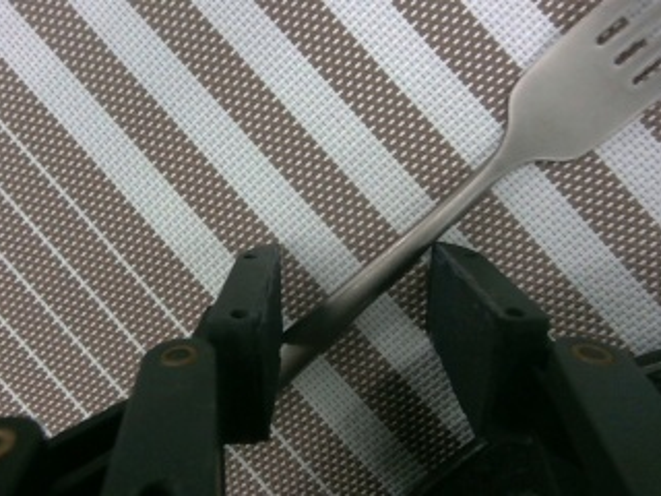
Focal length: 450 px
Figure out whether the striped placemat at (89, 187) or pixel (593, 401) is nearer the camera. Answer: pixel (593, 401)
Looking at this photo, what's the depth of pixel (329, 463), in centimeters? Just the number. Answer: 11.9
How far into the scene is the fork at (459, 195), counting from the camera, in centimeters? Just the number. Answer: 10.8
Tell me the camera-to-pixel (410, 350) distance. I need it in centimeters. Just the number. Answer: 11.4
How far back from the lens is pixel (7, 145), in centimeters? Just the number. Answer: 12.1
